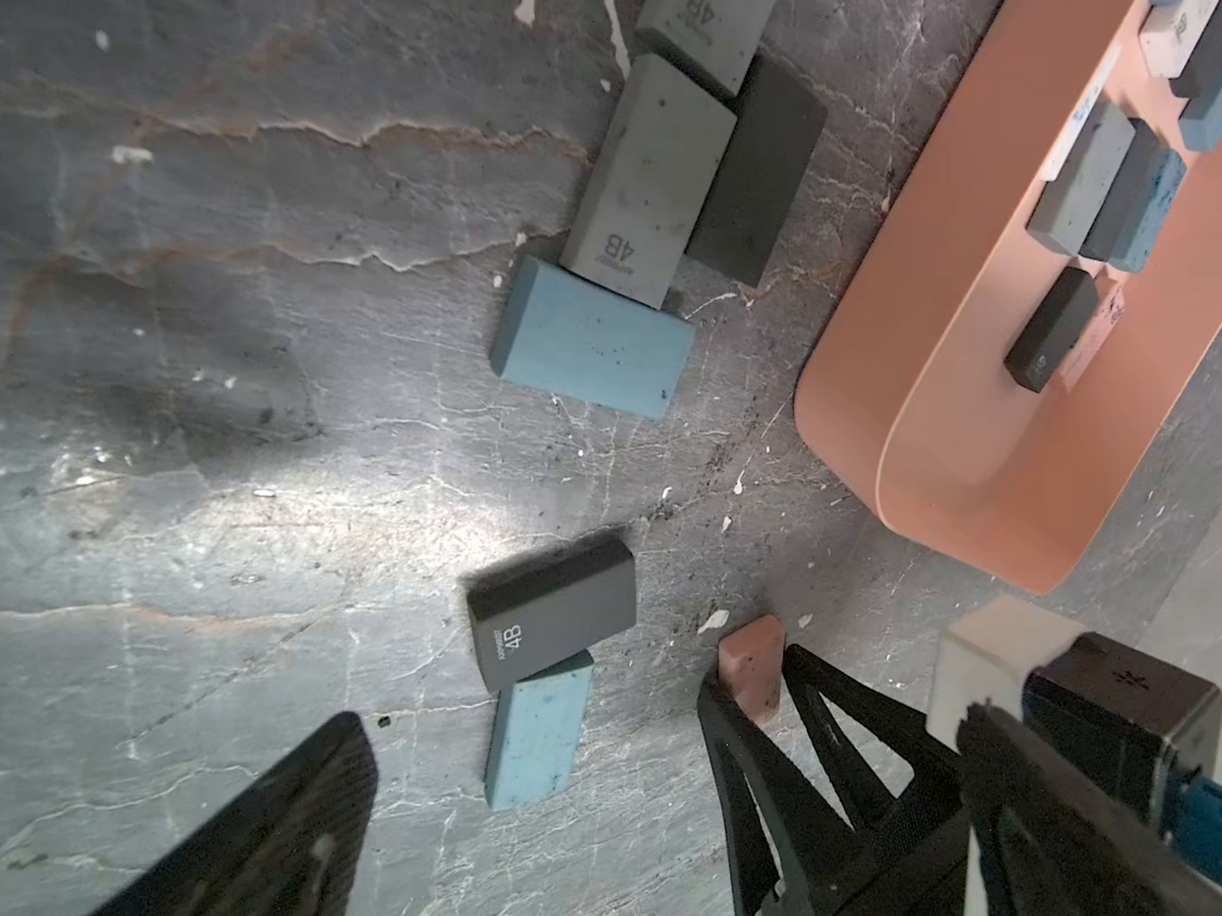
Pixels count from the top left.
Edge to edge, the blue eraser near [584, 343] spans 0.024 m.
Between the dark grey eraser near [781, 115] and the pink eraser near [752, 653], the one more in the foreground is the dark grey eraser.
